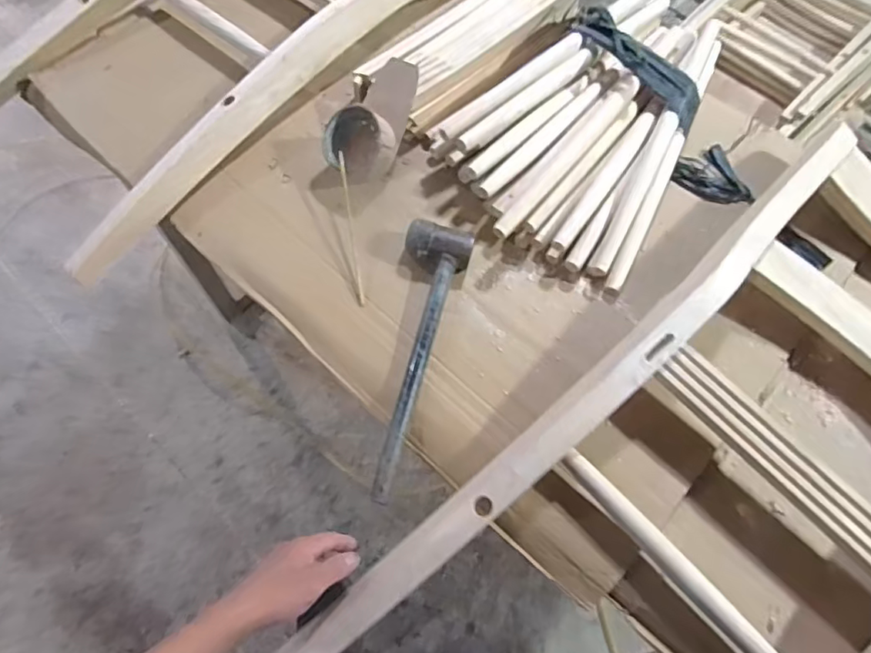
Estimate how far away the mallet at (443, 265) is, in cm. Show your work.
Opposite edges: (461, 231), (373, 497)
True size ≈ 31.2 cm
Size in pixels = √((461 − 373)² + (497 − 231)²) = 280 px
Focal length ≈ 550 px
Depth = focal length × true size ÷ size in pixels = 550 × 31.2 ÷ 280 = 61.3 cm
